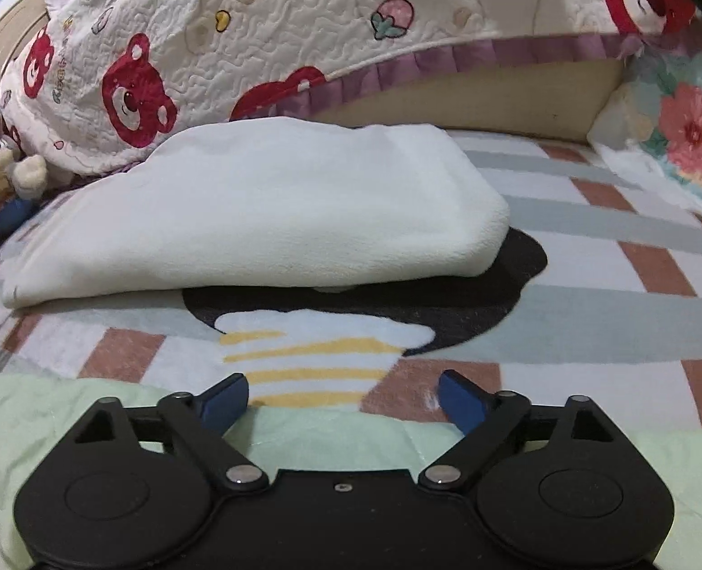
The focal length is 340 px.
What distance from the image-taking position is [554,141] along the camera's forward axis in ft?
1.411

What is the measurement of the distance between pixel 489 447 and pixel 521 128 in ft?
1.770

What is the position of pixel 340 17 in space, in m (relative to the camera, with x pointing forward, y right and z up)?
(0.390, -0.014, 0.407)

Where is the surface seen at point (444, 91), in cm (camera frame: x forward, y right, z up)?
(43.8, 14.2, 29.5)

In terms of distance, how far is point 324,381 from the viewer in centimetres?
16.1

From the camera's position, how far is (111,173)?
624 mm

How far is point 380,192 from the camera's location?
0.693 feet

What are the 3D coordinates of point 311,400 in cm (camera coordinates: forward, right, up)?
(15.3, -1.9, -5.5)

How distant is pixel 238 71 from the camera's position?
18.41 inches

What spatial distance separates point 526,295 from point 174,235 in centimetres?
23.5

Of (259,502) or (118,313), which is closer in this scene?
(259,502)

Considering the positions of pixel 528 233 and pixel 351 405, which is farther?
pixel 528 233

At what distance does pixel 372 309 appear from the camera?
0.641 feet

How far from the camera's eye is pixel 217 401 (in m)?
0.107

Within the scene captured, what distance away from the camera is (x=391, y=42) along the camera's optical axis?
15.86 inches

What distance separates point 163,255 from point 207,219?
0.130 ft

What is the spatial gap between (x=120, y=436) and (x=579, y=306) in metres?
0.237

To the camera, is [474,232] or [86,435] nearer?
[86,435]

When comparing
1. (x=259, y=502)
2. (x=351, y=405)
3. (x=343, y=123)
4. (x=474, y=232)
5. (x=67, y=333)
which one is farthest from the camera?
(x=343, y=123)

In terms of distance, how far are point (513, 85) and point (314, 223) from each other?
1.425ft

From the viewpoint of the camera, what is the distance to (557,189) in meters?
0.302

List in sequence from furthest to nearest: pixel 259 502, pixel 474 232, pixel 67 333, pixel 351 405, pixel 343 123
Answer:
pixel 343 123
pixel 67 333
pixel 474 232
pixel 351 405
pixel 259 502

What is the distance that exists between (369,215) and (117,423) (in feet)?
0.536
